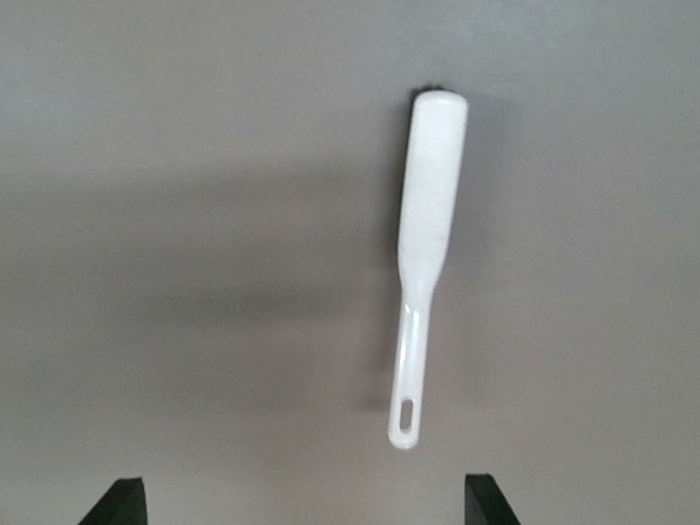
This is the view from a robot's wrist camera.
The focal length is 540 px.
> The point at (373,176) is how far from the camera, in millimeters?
About 449 millimeters.
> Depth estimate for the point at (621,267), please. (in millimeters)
Maybe 456 millimeters.
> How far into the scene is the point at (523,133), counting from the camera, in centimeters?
Somewhere near 43.0 centimeters.
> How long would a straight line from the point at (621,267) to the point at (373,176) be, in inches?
Roughly 8.7 inches in a straight line.
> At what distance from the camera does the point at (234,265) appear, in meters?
0.481 meters from the camera.
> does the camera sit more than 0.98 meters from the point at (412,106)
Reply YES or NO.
NO
